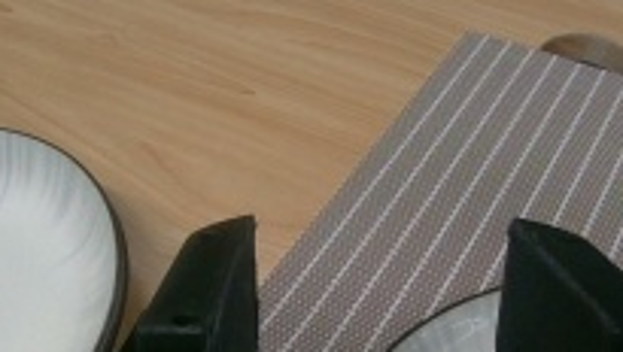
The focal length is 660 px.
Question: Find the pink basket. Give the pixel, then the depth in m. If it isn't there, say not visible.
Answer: not visible

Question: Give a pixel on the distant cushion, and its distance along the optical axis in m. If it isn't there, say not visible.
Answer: not visible

Question: Report the depth difference of point 56,13 with respect to the placemat at 612,165. Round it. If it isn't there, say not visible.
Answer: 0.11 m

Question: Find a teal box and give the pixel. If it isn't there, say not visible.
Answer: not visible

